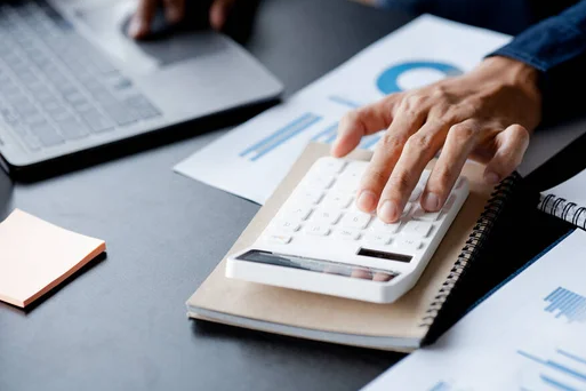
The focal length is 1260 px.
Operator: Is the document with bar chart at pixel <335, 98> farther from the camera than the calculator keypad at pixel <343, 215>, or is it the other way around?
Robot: It's the document with bar chart.
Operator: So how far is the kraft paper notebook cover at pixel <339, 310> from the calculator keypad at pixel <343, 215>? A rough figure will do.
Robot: It's about 3 inches.
